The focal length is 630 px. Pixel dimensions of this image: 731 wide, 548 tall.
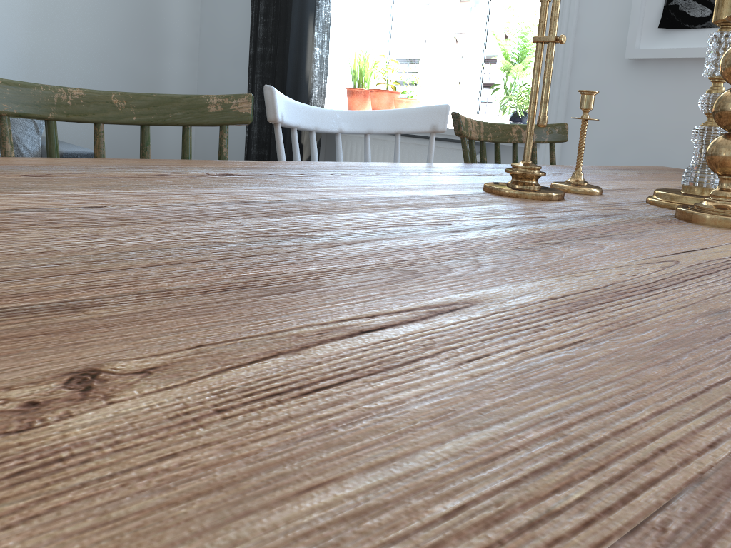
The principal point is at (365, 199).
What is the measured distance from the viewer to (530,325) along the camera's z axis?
12.2 inches

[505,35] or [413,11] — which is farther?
[413,11]

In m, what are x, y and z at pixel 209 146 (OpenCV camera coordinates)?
(-1.18, -0.40, 4.74)

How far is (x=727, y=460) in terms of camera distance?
0.19m

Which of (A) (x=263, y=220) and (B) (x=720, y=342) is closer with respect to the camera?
(B) (x=720, y=342)

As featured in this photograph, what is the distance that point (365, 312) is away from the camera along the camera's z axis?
0.31 metres

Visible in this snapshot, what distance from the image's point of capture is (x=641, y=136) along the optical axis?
7.33 ft

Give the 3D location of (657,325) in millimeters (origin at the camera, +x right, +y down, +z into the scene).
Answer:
(151, 65, 324)

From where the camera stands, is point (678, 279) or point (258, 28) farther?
point (258, 28)

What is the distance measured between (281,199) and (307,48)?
301 cm

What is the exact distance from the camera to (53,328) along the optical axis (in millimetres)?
257

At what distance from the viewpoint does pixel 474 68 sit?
3398mm

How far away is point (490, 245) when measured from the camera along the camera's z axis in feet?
1.66

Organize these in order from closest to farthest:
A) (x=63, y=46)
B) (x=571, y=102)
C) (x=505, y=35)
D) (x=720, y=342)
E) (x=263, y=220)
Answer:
(x=720, y=342), (x=263, y=220), (x=571, y=102), (x=505, y=35), (x=63, y=46)

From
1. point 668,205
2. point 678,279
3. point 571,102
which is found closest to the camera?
point 678,279

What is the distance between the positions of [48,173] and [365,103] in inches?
121

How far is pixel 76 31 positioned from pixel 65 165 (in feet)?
13.1

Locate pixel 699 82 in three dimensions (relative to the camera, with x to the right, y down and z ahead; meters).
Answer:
(1.11, -0.39, 2.08)

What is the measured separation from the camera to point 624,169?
166 centimetres

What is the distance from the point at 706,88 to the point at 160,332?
2212 millimetres

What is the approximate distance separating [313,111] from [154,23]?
12.6 ft

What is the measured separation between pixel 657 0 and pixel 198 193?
6.74 feet

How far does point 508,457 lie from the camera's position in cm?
18
